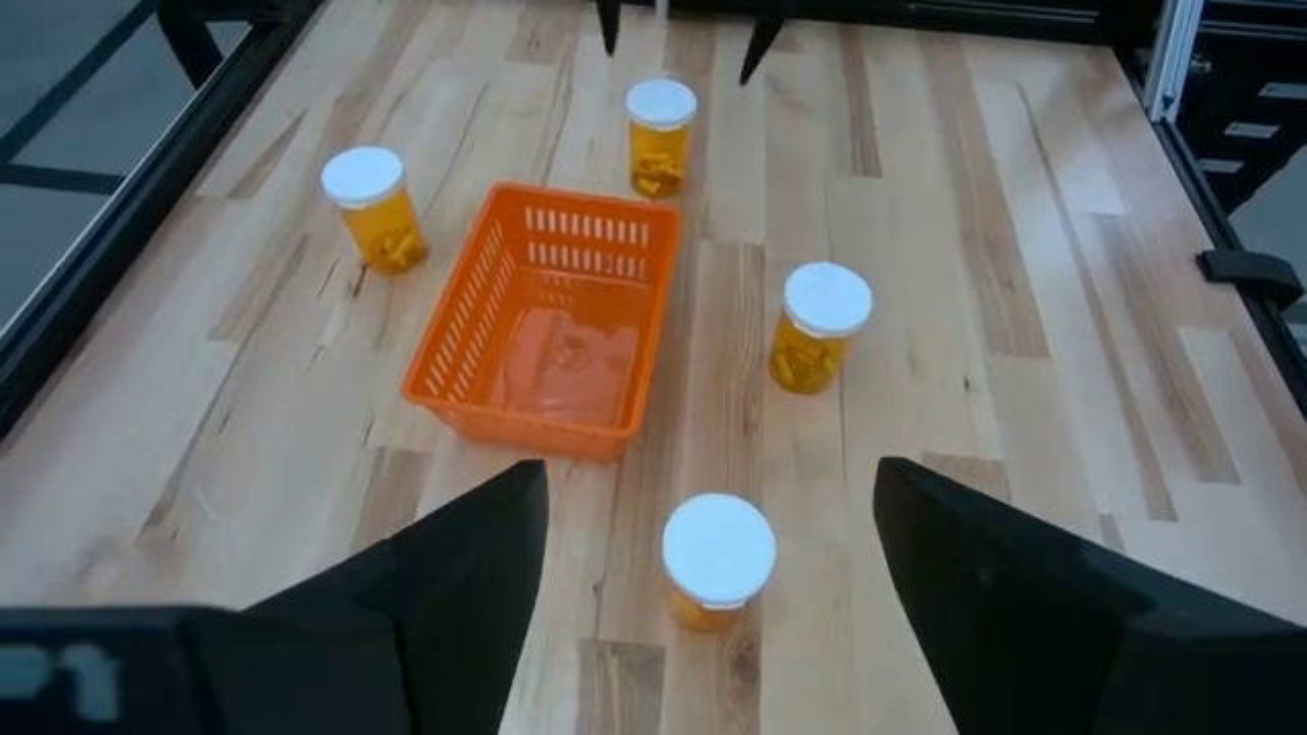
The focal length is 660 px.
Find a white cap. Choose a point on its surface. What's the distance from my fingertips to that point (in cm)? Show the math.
Where the fingertips would meet: pixel (719, 489), depth ≈ 11.0 cm
White cap: pixel (719, 540), depth ≈ 26.4 cm
Forward = object depth - fingertip depth = 26.4 - 11.0 = 15.4 cm
Right of the fingertips ≈ 1.4 cm
Down from the fingertips ≈ 4.7 cm
Straight-line distance = sqrt(forward^2 + right^2 + down^2) = sqrt(15.4^2 + 1.4^2 + 4.7^2) = 16.2 cm
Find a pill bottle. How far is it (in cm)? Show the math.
Position in the image: (364, 186)
Edge pixels: (349, 149), (409, 267)
Size in pixels = sqrt((409 - 349)^2 + (267 - 149)^2) = 132 px
Physical size ≈ 7.6 cm
Depth = focal length * physical size / size in pixels = 660 * 7.6 / 132 = 38.0 cm
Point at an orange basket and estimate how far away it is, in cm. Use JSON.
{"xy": [538, 354], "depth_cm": 38.9}
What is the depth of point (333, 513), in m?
0.332
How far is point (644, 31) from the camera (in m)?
0.584
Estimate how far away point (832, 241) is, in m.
0.451
